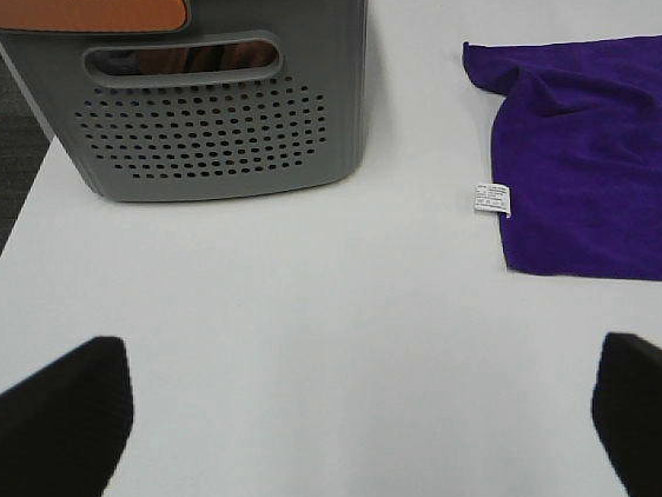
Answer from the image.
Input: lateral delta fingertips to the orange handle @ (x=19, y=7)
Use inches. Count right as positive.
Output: -7
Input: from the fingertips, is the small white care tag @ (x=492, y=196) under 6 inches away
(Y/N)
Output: N.
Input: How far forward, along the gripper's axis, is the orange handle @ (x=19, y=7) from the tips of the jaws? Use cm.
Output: 25
